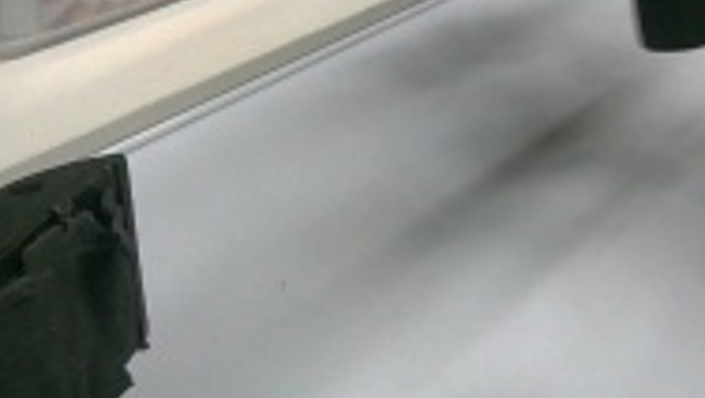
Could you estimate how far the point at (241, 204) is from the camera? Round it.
23 cm
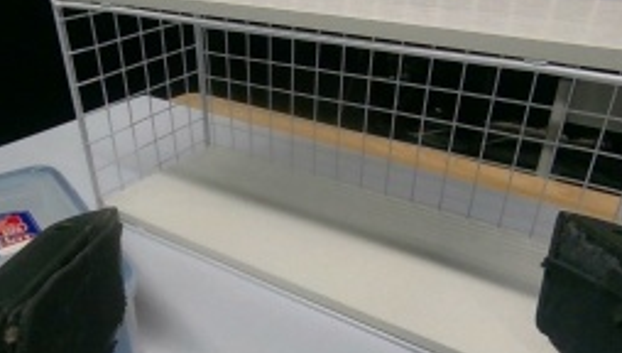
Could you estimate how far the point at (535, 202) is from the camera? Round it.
50 cm
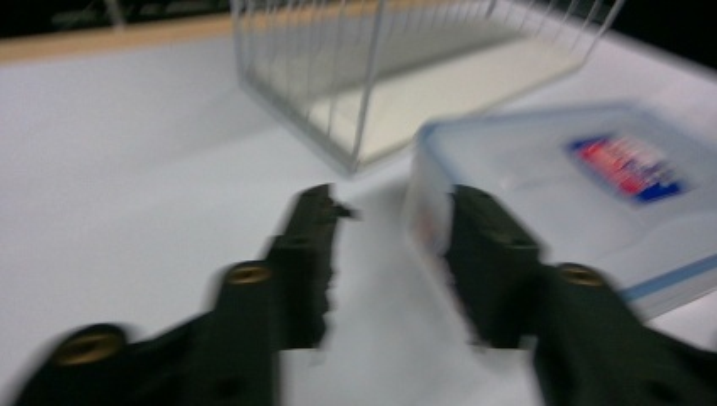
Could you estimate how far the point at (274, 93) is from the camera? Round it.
31 cm
